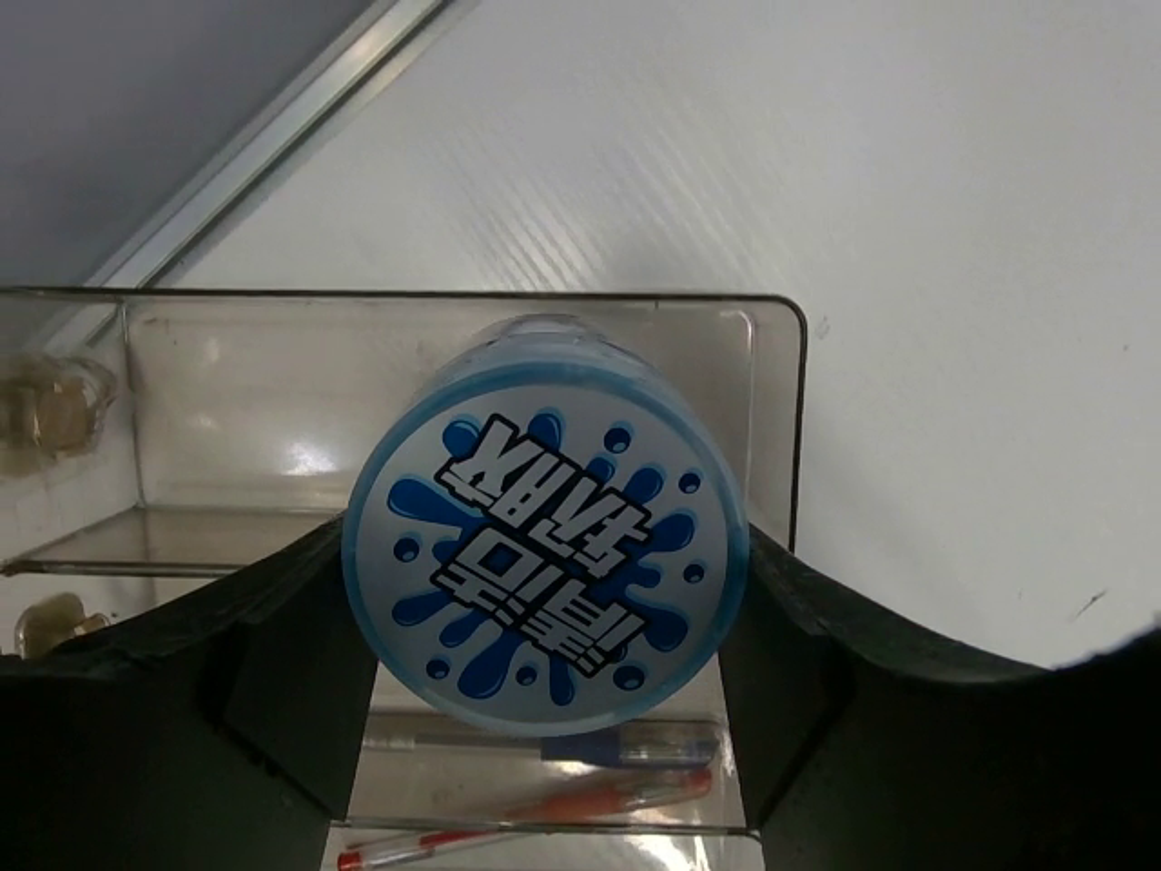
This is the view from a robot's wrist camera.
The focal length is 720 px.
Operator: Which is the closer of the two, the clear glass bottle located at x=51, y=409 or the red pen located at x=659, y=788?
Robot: The clear glass bottle.
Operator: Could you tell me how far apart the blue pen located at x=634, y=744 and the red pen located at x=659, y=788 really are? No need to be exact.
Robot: 2 centimeters.
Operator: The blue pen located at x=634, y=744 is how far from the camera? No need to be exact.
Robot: 27 centimeters.
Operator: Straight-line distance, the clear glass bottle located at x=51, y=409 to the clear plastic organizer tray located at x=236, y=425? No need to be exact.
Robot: 5 centimeters.
